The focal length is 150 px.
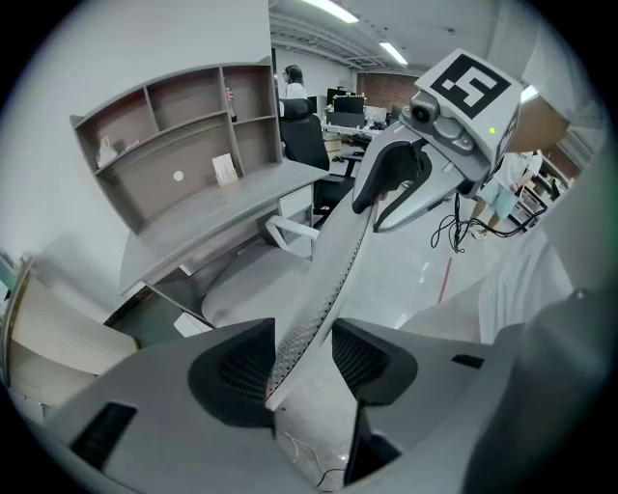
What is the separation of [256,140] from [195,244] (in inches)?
27.35

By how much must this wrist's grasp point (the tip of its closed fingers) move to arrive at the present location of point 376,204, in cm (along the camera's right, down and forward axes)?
(7.2, -10.2, 4.5)

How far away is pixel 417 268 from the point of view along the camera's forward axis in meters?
1.104

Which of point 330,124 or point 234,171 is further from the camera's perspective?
point 330,124

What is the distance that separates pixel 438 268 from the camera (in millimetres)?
1083

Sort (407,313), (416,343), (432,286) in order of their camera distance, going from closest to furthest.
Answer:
1. (416,343)
2. (407,313)
3. (432,286)

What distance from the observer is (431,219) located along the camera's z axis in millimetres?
1532

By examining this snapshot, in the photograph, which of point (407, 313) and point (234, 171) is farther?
point (407, 313)

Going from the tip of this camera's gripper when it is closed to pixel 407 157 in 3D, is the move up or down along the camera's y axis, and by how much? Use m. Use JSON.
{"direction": "up", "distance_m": 0.151}

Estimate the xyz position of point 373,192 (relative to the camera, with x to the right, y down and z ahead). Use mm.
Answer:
(71, -58, 143)

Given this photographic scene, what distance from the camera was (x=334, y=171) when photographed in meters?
2.592

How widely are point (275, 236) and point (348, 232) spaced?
67.2 cm

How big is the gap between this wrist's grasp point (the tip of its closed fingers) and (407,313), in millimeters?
1131

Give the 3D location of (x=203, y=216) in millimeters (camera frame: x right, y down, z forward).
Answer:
(-391, -112, 479)

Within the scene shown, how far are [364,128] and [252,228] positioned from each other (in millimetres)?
2401

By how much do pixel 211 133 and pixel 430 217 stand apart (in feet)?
7.645

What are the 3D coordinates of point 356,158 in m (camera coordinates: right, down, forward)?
(0.439, -0.770, 1.133)

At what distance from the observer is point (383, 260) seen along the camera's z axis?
1172 mm

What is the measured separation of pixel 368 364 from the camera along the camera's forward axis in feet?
0.200

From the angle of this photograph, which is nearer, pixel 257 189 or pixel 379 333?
pixel 379 333

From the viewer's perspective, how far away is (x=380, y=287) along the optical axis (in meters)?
1.019

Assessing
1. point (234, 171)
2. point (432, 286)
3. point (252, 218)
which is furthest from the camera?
point (432, 286)

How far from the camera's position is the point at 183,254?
0.408m

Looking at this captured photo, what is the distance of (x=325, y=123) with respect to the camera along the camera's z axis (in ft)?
7.699

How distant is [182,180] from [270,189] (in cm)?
49.3

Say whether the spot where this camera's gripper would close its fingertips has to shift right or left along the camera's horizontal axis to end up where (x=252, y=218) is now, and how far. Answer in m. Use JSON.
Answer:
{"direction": "left", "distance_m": 0.222}

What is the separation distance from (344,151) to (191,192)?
3.815 meters
